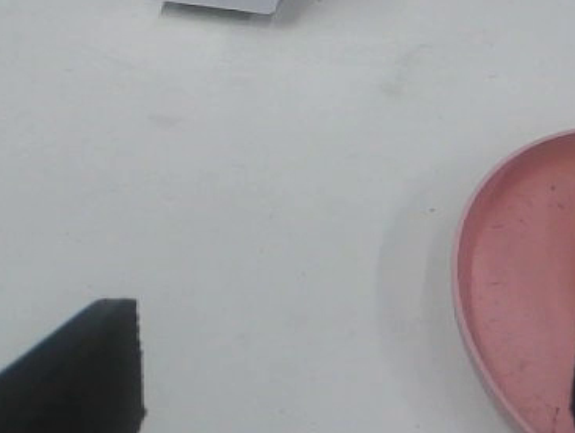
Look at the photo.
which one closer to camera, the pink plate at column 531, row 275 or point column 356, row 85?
the pink plate at column 531, row 275
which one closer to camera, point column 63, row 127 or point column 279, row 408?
point column 279, row 408
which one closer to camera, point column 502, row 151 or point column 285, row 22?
point column 502, row 151
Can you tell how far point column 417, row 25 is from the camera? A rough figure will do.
533 millimetres
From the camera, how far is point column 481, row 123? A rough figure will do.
476 millimetres
